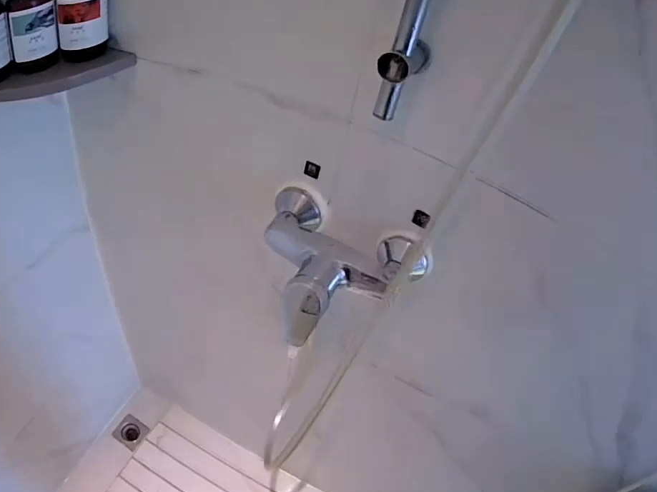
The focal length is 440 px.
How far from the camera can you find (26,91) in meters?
0.50

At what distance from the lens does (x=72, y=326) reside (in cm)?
88.2

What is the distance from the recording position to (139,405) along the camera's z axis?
52.42 inches

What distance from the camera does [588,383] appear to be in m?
0.52

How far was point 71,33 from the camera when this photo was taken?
0.47 m

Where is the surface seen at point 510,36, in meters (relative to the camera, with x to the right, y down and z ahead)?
(0.154, -0.184, 0.322)

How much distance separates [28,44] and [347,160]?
0.46 metres

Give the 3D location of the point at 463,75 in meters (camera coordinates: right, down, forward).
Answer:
(0.123, -0.160, 0.368)

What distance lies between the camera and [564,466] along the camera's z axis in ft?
2.11

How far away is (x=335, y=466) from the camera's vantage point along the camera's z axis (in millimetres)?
1091

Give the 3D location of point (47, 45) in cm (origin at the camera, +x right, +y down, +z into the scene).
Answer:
(-37.3, -28.9, 46.0)

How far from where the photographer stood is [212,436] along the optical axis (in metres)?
1.30

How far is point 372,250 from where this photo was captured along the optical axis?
56.5cm
